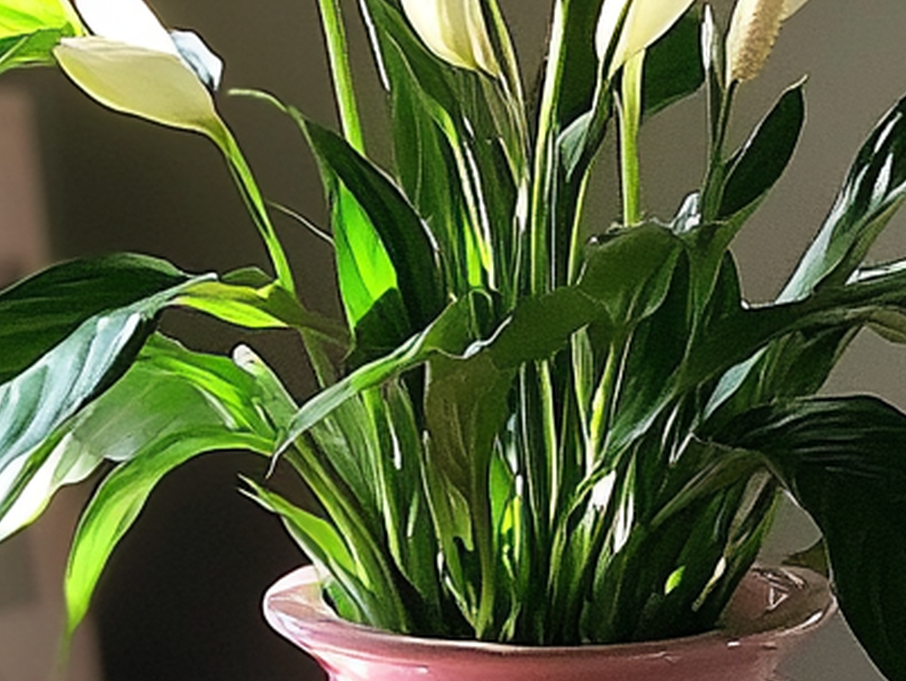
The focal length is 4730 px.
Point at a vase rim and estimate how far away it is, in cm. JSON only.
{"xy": [740, 628], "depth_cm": 118.5}
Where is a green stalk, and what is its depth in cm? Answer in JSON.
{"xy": [564, 7], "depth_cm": 117.5}
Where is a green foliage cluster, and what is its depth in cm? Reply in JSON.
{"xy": [584, 355], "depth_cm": 117.9}
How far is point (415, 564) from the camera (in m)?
1.197
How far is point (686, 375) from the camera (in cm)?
114.6
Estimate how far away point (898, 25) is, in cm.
167.7
